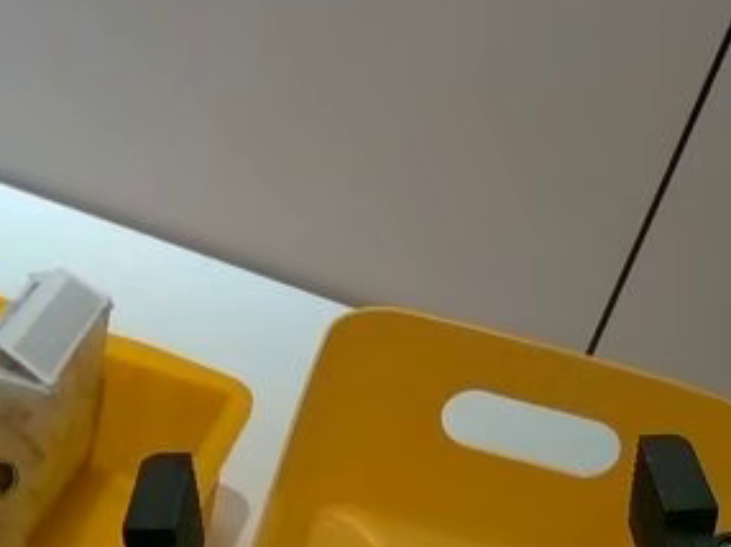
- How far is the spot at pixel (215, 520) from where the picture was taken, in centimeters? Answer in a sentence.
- I'd say 46.1 centimeters.
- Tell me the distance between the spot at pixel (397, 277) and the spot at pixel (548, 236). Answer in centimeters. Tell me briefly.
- About 9.9 centimeters.
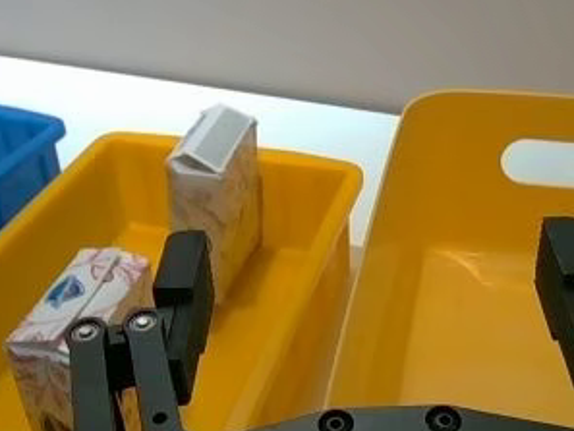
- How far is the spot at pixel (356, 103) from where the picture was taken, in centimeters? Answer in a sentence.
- I'd say 68.5 centimeters.
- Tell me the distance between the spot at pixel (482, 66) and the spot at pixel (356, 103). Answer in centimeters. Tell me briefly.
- About 12.1 centimeters.
